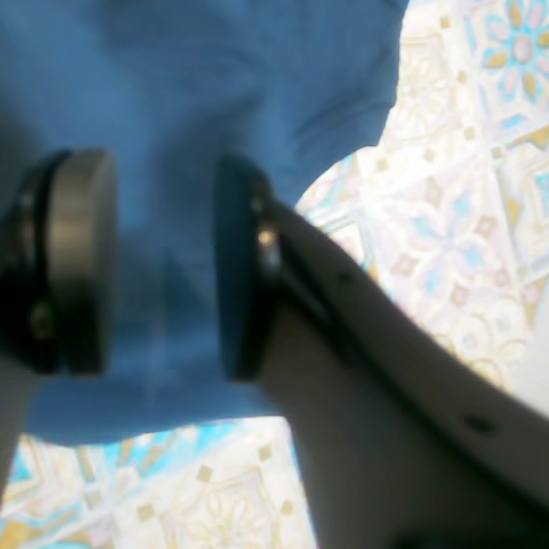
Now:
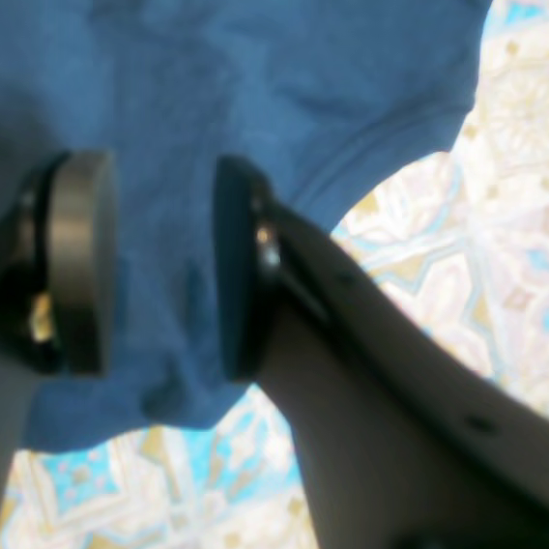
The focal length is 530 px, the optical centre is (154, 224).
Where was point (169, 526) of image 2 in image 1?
[83, 504]
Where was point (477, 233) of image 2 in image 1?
[368, 204]
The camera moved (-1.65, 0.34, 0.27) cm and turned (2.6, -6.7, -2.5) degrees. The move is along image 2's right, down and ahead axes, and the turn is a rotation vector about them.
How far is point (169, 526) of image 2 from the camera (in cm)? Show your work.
Match in image 1: (83, 504)
Lens distortion: small
Corrected for the turn = (83, 504) rotated by (-2.6, 6.7, 2.5) degrees = (132, 530)
Parallax in x = 132 - 169 = -37 px
Pixels from centre = 132 - 154 = -22 px
Depth = (focal length * move right - pixels from centre * move ahead) / parallax = (530 * (-1.65) - (-22) * 0.27) / (-37) = (-874.5 - (-5.94)) / (-37) = -868.56 / (-37) = 23.5 cm
